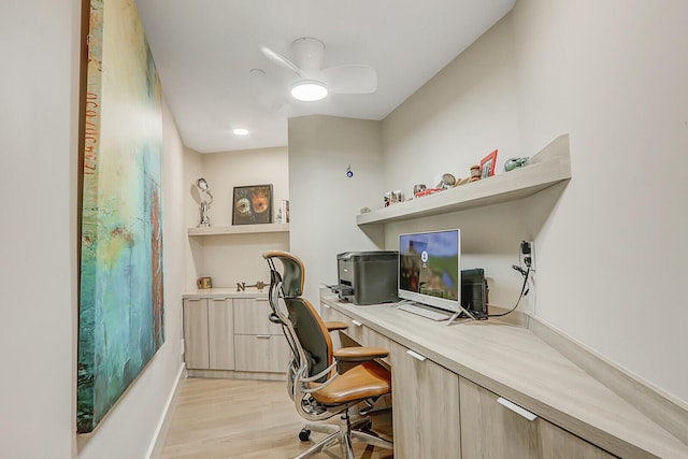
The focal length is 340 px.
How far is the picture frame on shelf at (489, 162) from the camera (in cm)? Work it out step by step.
Edges: (492, 150), (488, 177)
Actual span ≈ 15.5 cm
Span in the image = √((492 - 488)² + (177 - 150)²) = 27 px
Depth = focal length × actual span / span in the image = 340 × 15.5 / 27 = 195.2 cm
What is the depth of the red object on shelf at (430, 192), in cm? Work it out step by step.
Edges: (414, 196), (442, 188)
Actual span ≈ 20.5 cm
Span in the image = √((442 - 414)² + (196 - 188)²) = 29 px
Depth = focal length × actual span / span in the image = 340 × 20.5 / 29 = 240.3 cm
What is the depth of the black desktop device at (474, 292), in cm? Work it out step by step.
Edges: (474, 268), (474, 314)
Actual span ≈ 27.7 cm
Span in the image = 314 - 268 = 46 px
Depth = focal length × actual span / span in the image = 340 × 27.7 / 46 = 204.7 cm
